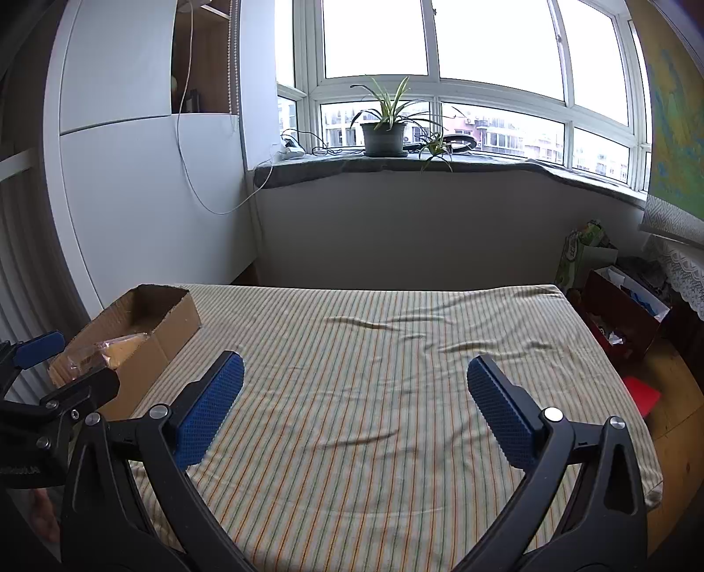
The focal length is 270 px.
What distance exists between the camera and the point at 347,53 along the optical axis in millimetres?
1150

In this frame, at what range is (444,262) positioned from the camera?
83.2 centimetres

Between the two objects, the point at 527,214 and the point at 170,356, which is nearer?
the point at 170,356

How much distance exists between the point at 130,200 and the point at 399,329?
56.0cm

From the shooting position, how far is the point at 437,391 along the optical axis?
0.882 feet

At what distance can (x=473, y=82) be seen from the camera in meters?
1.117

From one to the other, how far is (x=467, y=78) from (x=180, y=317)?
1686 mm

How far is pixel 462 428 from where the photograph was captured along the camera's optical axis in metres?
0.219

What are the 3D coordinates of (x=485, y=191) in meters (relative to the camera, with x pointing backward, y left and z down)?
(-0.710, -0.392, -0.258)

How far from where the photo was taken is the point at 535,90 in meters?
1.048

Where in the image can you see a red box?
[621, 317]

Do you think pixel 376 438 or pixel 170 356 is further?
pixel 170 356

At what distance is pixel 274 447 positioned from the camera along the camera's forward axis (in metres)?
0.215

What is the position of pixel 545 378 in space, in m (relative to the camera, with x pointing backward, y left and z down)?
(-0.251, -0.234, 0.122)

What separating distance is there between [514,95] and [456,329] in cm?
155.3

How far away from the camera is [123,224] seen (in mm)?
380

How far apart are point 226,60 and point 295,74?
0.760 m

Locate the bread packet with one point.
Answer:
(118, 352)

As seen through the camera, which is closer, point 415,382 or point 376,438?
point 376,438
